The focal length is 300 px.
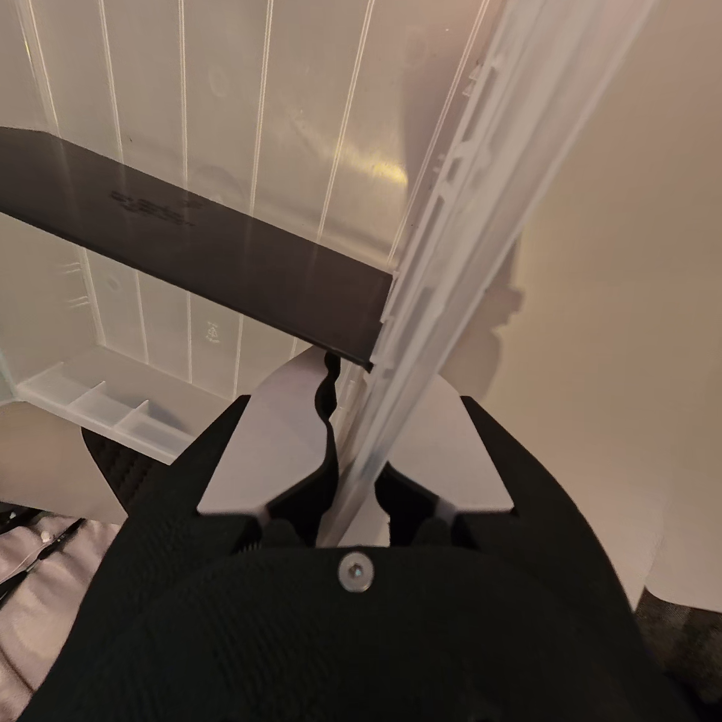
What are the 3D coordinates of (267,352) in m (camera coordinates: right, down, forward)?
(-0.057, -0.005, 0.186)

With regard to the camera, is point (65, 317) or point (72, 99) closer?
point (72, 99)

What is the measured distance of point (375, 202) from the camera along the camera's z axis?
13.2 cm

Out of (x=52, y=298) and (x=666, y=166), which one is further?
(x=52, y=298)

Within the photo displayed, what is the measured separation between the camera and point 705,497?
17.7 cm

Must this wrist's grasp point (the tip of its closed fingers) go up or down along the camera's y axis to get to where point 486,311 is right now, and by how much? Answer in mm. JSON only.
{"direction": "up", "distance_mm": 20}

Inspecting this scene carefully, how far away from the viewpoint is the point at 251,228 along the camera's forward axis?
0.452ft

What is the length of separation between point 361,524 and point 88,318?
256mm

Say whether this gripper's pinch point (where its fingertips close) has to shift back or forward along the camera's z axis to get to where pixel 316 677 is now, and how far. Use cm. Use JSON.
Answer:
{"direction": "back", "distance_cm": 10.5}

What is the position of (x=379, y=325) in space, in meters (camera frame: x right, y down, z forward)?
(0.006, -0.012, 0.103)

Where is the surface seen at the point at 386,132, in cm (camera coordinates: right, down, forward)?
(1.0, -9.0, 11.9)

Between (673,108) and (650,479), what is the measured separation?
18.6cm

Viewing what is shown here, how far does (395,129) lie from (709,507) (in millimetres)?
268

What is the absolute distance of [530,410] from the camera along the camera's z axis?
0.595ft

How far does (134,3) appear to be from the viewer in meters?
0.119

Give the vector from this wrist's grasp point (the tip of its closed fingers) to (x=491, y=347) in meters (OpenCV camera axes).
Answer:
(0.075, -0.001, 0.026)

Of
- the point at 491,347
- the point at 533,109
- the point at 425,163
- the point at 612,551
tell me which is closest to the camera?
the point at 533,109

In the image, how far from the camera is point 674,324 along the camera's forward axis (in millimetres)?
143

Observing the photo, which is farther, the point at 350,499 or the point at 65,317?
the point at 65,317

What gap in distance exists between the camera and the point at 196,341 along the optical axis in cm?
19.4

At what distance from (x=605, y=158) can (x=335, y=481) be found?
0.164m

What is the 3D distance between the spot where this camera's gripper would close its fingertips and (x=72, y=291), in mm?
176

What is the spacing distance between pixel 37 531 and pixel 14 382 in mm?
429

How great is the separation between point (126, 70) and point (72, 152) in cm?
4.4

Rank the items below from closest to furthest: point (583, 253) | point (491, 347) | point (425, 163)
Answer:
point (425, 163) → point (583, 253) → point (491, 347)

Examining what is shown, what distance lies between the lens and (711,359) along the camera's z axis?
0.145 meters

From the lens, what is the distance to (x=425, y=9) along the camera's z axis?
11.4 centimetres
